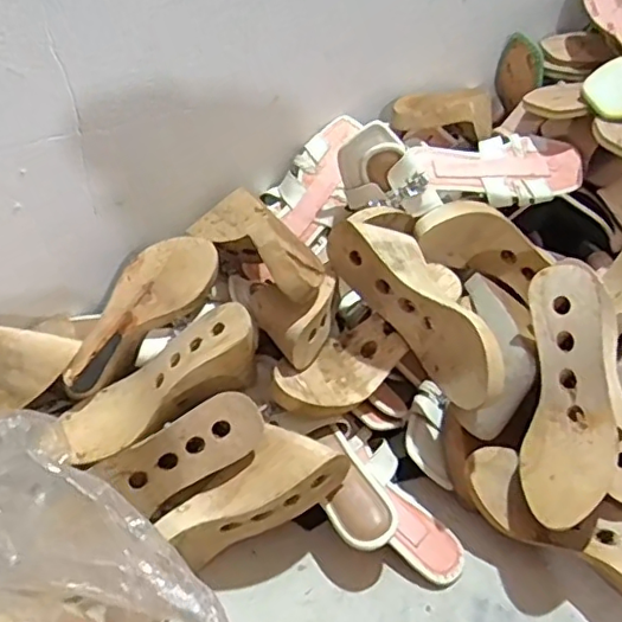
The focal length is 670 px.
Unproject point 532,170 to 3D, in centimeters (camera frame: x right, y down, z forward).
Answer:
(26.8, -17.1, 79.1)

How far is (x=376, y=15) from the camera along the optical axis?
759mm

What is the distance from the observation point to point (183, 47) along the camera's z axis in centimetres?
65.1

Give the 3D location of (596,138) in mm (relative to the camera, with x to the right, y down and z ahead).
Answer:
(336, -203, 765)

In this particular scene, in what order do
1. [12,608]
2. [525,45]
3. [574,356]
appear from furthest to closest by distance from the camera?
[525,45] > [574,356] > [12,608]

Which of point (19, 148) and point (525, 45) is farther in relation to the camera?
point (525, 45)

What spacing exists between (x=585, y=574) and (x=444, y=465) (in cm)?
15.9

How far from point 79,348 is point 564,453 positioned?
469 millimetres

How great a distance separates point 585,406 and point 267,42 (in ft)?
1.586

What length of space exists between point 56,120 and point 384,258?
33.2cm

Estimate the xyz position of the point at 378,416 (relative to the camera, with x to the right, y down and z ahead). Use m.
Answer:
(0.070, 0.108, 0.686)

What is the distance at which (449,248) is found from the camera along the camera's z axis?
0.757 meters

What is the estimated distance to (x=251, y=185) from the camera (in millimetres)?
787

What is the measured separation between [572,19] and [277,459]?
0.733m

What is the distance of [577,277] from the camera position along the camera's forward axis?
0.598 meters

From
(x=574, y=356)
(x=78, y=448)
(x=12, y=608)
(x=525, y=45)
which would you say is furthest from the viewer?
(x=525, y=45)

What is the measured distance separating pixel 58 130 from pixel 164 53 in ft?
0.411

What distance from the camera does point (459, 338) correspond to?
24.38 inches

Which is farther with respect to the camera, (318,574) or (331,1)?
(331,1)

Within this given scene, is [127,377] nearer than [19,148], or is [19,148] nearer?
[19,148]

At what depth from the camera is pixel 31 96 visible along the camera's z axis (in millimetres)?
591

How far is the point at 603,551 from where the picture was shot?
577 millimetres

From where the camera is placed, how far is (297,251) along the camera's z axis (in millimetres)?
643
